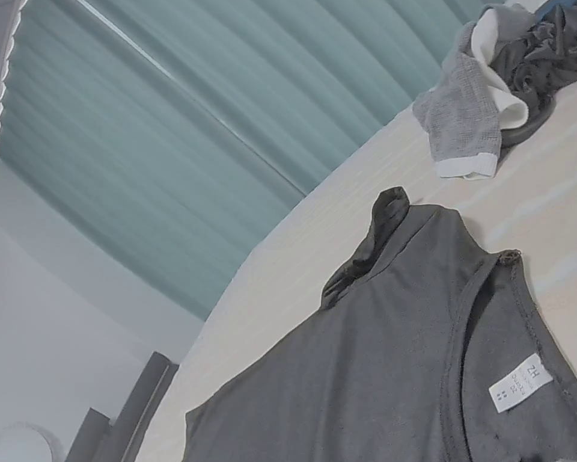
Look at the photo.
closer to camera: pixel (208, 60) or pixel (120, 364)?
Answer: pixel (208, 60)
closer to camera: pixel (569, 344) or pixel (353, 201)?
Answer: pixel (569, 344)
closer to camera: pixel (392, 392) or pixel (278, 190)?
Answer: pixel (392, 392)
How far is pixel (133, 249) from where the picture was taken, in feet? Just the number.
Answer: 8.4
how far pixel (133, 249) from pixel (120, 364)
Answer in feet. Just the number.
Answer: 2.9
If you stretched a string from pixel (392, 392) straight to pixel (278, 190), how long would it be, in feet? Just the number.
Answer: 5.9
